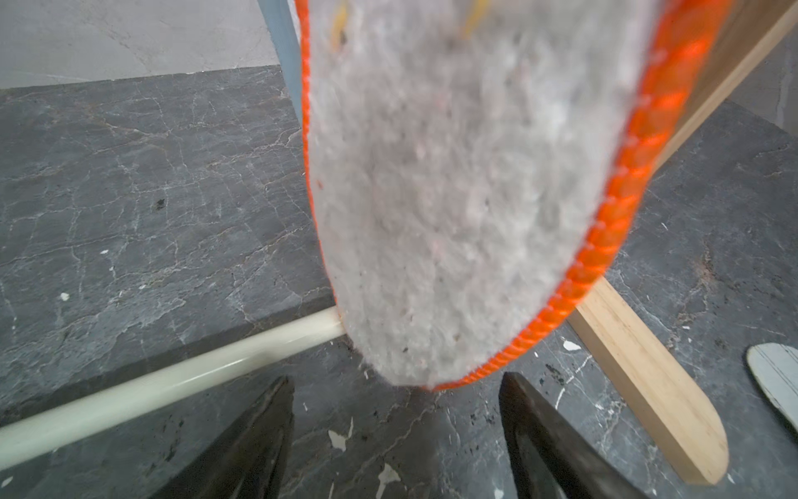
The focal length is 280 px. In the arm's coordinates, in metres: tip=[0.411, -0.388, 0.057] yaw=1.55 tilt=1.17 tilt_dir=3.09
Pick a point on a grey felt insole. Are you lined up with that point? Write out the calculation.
Grey felt insole: pixel (453, 193)
Going straight down, the gripper lands at: (391, 418)
Gap right in the image: about 0.004 m
Gap up in the image: about 0.016 m
Image right, in the arm's axes = (cos(yaw), sin(yaw)) = (cos(1.55), sin(1.55)) = (0.021, 1.000)
Image up, in the arm's axes = (-sin(yaw), cos(yaw)) = (-1.000, 0.021)
Move = gap right * image right + gap up * image up = 0.004 * (0.021, 1.000) + 0.016 * (-1.000, 0.021) = (-0.016, 0.004) m
Goal = tip + move = (0.411, -0.388) + (-0.016, 0.004) = (0.395, -0.384) m
Distance to move = sqrt((-0.016)^2 + 0.004^2) = 0.016 m
Lined up (within 0.02 m)? 0.016 < 0.02, so yes
